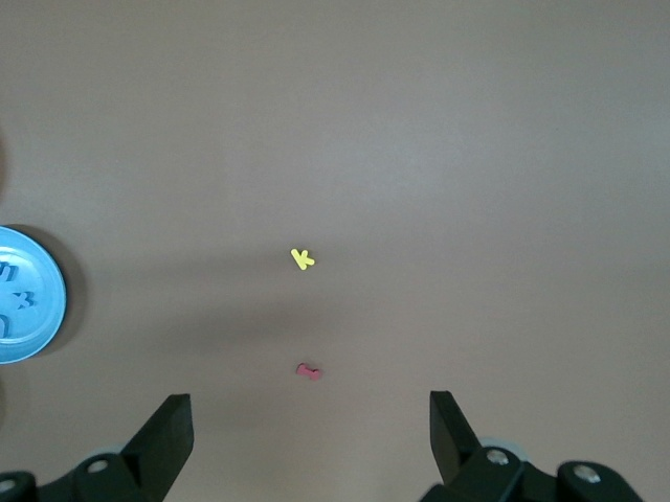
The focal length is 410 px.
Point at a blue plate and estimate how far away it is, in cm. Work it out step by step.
Location: (46, 335)
Edges: (33, 240), (33, 356)
Apparent span = 356 − 240 = 116 px
Real span ≈ 16.6 cm
Depth = focal length × real span ÷ apparent span = 410 × 16.6 ÷ 116 = 58.7 cm
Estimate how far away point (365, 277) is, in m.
0.590
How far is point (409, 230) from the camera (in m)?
0.582
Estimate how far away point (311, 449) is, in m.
0.623
